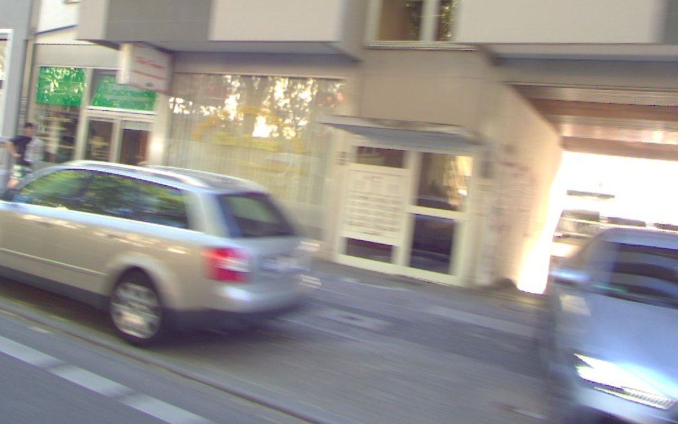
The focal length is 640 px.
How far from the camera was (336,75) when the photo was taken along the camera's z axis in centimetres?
1145

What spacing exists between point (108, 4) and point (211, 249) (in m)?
8.70

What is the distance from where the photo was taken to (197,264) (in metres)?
5.03

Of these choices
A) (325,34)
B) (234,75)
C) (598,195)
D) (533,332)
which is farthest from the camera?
(598,195)

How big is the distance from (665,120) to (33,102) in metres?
13.6

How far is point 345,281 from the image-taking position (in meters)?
9.75

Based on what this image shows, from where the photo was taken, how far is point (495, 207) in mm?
10736

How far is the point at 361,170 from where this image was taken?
11262mm

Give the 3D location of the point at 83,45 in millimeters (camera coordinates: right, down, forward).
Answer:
(-5940, -3731, 14075)

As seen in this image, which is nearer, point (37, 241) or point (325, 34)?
point (37, 241)

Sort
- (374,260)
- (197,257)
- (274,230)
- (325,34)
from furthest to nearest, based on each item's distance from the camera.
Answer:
1. (374,260)
2. (325,34)
3. (274,230)
4. (197,257)

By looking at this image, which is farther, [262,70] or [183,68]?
[183,68]

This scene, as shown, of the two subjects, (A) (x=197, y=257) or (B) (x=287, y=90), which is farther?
(B) (x=287, y=90)

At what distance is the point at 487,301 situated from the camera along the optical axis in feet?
32.0

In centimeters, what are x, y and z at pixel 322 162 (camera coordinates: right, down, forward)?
(-33, -89, 1179)

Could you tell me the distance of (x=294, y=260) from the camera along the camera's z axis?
19.0 feet

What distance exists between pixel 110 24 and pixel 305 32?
4.32 m

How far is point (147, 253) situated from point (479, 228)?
254 inches

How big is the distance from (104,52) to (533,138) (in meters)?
9.40

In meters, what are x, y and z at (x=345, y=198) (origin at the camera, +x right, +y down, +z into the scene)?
(0.09, -0.24, 11.37)

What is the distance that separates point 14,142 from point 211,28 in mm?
5548

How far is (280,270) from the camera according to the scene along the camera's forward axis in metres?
5.54

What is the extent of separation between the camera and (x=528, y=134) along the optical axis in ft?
41.7
